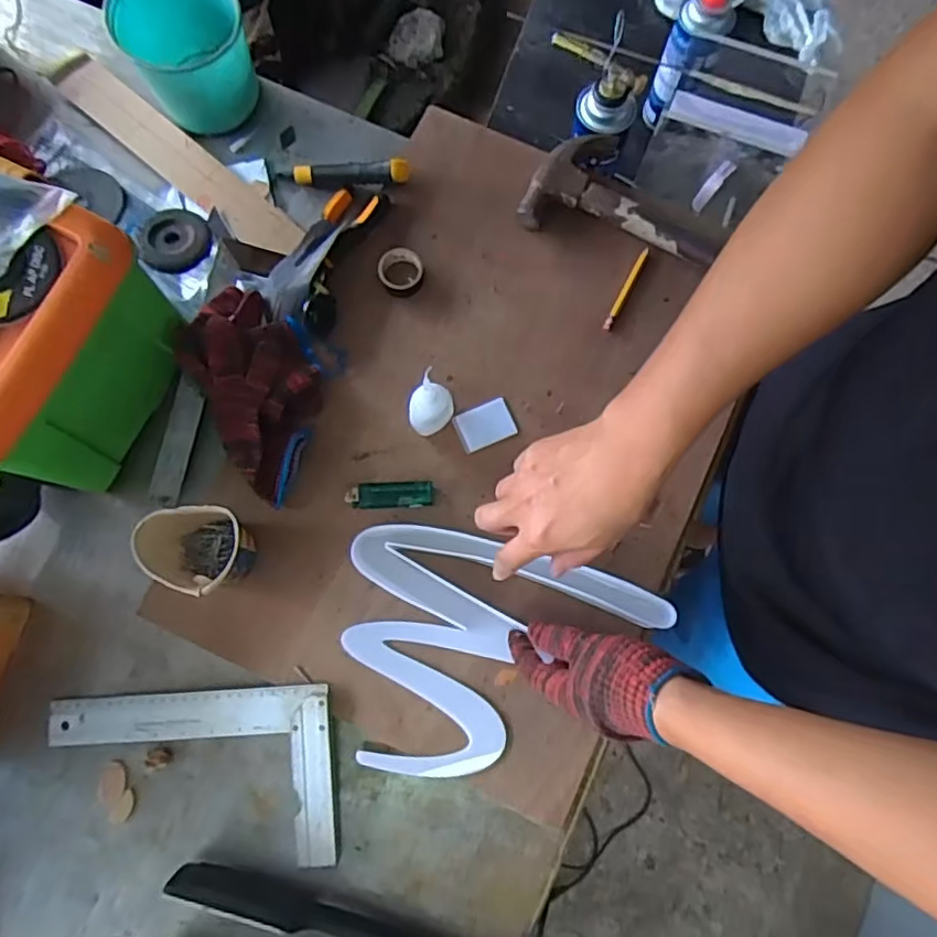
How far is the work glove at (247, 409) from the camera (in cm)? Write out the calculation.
Opposite edges: (178, 333), (288, 493)
True size parallel to the image plane ≈ 18.3 cm
Size in pixels = √((288 - 178)² + (493 - 333)²) = 194 px
Focal length ≈ 660 px
Depth = focal length × true size / size in pixels = 660 × 18.3 / 194 = 62.3 cm
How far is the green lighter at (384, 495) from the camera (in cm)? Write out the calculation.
Opposite edges: (345, 497), (435, 494)
True size parallel to the image plane ≈ 8.5 cm
Size in pixels = √((435 - 345)² + (497 - 494)²) = 90 px
Depth = focal length × true size / size in pixels = 660 × 8.5 / 90 = 62.3 cm
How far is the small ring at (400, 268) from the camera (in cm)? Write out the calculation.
Opposite edges: (400, 247), (400, 296)
True size parallel to the image plane ≈ 4.9 cm
Size in pixels = 296 - 247 = 49 px
Depth = focal length × true size / size in pixels = 660 × 4.9 / 49 = 66.0 cm
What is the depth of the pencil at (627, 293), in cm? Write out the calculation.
Opposite edges: (648, 248), (605, 331)
True size parallel to the image plane ≈ 9.4 cm
Size in pixels = √((648 - 605)² + (331 - 248)²) = 93 px
Depth = focal length × true size / size in pixels = 660 × 9.4 / 93 = 66.7 cm
